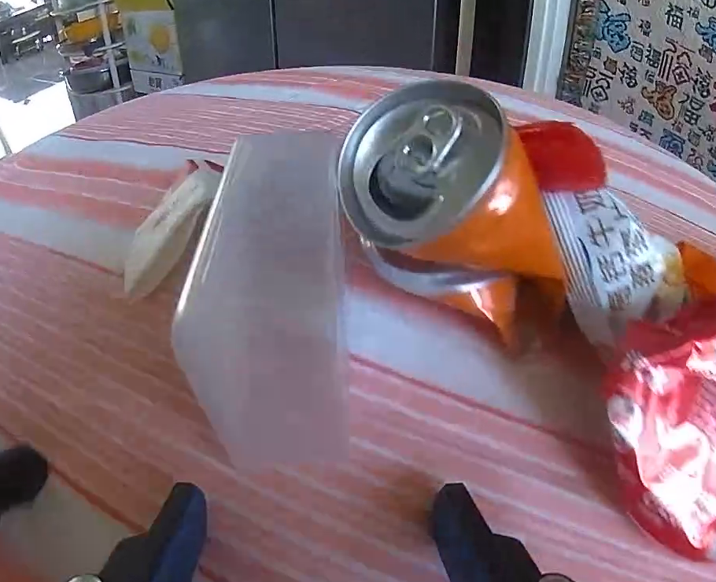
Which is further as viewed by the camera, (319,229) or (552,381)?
(552,381)

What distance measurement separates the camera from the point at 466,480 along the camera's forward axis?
0.405 feet

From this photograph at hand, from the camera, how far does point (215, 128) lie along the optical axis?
0.29 m

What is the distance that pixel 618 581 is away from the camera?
0.328 ft

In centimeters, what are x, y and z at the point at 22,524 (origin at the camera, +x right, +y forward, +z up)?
(-9.5, 10.0, -6.4)

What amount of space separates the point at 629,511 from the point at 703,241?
201 mm

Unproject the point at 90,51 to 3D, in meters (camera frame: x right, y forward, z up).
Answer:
(-1.106, 1.673, 1.092)

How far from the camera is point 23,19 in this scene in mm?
3012

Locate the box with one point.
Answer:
(270, 300)

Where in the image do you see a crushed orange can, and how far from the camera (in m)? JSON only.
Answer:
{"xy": [443, 190], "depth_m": 0.122}

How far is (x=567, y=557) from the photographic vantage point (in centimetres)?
10.6

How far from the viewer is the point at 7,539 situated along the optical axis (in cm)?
9.6

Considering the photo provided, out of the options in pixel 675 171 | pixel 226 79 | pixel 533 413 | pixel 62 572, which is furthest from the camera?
pixel 226 79

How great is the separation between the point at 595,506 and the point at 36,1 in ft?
15.87

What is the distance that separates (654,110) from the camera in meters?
0.65

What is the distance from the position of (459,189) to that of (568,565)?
103 mm

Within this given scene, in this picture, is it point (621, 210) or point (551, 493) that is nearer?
point (551, 493)

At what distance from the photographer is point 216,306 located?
0.09 meters

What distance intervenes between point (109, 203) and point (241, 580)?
0.649ft
